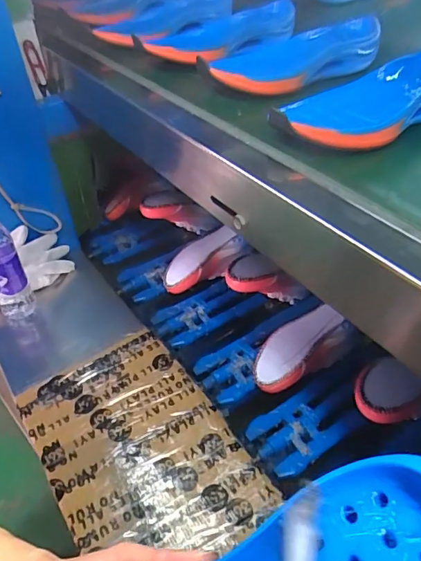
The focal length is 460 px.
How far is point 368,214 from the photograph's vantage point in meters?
0.37

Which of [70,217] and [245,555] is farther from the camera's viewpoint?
[70,217]

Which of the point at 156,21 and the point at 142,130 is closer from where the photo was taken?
the point at 142,130

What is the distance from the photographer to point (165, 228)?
1031mm

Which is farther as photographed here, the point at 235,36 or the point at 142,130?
the point at 235,36

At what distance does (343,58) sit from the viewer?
1.880ft

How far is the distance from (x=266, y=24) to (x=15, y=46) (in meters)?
0.40

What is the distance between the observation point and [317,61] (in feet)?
1.82

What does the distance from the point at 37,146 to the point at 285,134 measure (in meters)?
0.56

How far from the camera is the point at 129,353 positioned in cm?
75.1

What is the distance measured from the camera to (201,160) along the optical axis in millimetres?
525

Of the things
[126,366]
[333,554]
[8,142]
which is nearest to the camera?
[333,554]

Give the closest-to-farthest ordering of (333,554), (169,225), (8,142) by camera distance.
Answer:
(333,554), (8,142), (169,225)

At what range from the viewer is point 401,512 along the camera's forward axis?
225 millimetres

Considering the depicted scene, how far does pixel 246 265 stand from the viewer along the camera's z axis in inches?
30.97

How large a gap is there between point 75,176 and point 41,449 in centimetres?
51.1

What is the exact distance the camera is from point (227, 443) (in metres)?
0.63

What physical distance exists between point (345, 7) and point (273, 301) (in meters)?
0.53

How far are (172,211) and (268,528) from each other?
0.76 meters

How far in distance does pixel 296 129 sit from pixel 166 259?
574 mm

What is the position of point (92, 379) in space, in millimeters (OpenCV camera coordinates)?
(-186, 156, 713)

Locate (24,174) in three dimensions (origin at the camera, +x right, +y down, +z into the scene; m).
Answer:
(-0.347, -0.198, 0.840)

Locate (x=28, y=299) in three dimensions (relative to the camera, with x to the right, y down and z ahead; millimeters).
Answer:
(-336, 36, 832)
